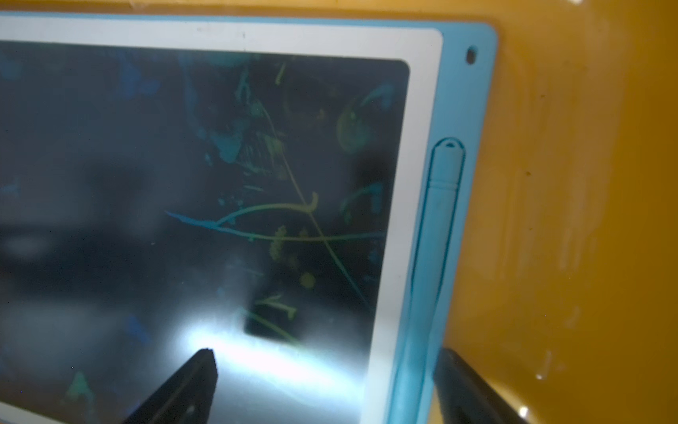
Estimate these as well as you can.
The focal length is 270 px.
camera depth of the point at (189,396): 8.0 centimeters.
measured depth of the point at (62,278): 11.8 centimeters.
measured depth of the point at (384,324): 9.1 centimeters.
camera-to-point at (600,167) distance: 7.7 centimeters.
